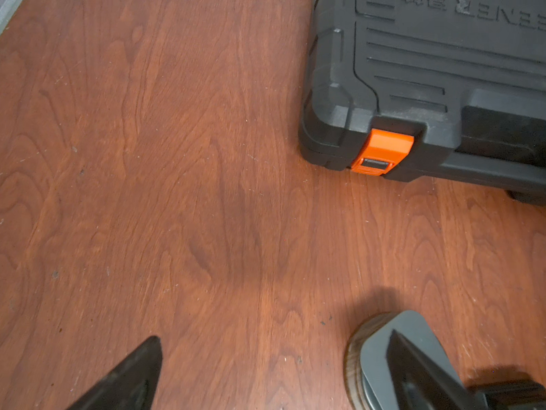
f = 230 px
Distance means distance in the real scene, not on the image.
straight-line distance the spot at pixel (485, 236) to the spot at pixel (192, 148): 13 inches
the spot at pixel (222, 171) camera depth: 10 inches
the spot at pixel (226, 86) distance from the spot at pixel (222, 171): 4 inches
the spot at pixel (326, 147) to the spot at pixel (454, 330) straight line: 8 inches
